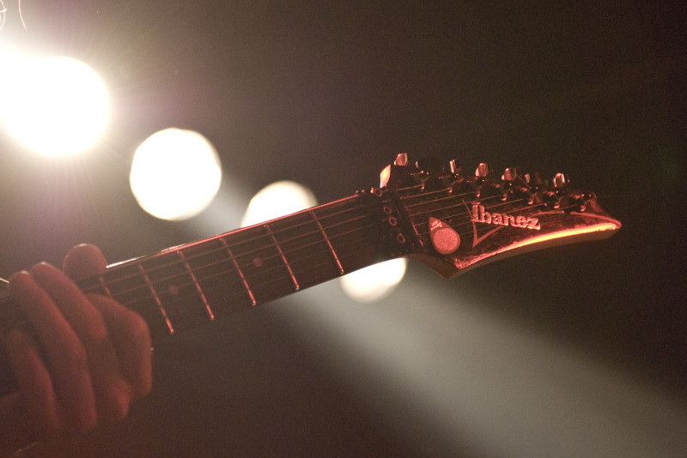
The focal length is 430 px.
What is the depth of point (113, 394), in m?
0.215
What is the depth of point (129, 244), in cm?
38.7
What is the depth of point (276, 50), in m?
0.434
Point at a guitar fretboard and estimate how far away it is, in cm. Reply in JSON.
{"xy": [244, 265], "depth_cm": 25.7}
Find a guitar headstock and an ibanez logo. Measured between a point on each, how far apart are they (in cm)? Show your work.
Guitar headstock: pixel (486, 213), depth ≈ 32.6 cm
Ibanez logo: pixel (503, 219), depth ≈ 32.9 cm
Offset in the image plane ≈ 1.5 cm
Depth offset = 32.9 - 32.6 = 0.3 cm
Total distance = √(offset in the image plane² + depth offset²) = √(1.5² + 0.3²) = 1.5 cm
